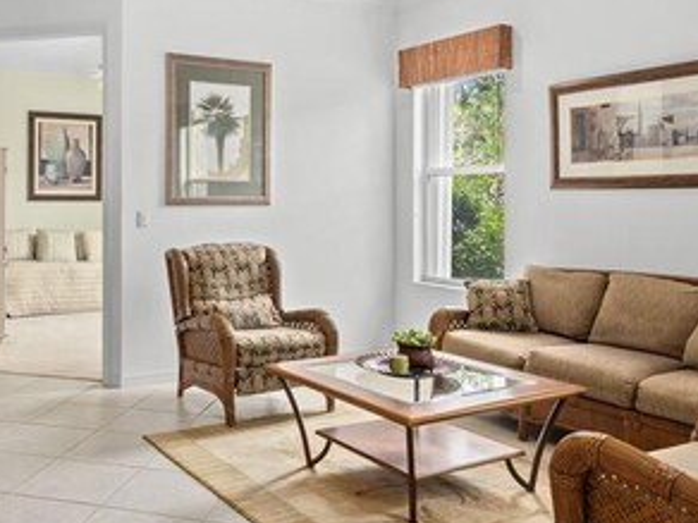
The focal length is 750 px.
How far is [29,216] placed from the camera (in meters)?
8.41

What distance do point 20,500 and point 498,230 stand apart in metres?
3.65

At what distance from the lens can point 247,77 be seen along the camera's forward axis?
17.2 feet

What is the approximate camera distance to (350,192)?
5.84 meters

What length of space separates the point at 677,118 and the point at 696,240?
652 mm

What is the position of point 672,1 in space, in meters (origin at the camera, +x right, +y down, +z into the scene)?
(1.70, -1.42, 4.33)

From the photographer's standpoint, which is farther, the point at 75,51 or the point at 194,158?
the point at 75,51

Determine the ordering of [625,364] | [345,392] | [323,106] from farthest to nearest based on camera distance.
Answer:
[323,106] → [625,364] → [345,392]

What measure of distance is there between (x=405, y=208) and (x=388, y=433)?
9.08 feet

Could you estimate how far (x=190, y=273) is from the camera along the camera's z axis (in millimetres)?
4573

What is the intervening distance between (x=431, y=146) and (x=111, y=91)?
2.51 meters

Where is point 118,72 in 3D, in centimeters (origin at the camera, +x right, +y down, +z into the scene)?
(-151, -124, 467)

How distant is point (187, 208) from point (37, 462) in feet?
6.98

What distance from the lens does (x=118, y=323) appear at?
477 centimetres

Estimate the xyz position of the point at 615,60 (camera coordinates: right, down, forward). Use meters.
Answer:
(1.50, -1.18, 4.63)

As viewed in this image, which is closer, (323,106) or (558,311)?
(558,311)

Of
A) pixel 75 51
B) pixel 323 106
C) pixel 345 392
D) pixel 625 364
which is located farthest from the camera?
pixel 75 51

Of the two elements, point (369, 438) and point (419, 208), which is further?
point (419, 208)

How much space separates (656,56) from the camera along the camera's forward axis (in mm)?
4446

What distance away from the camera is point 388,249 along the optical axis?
6.10 m

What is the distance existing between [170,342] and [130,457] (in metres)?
1.52

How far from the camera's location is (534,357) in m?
4.07

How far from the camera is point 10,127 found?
8.19 m
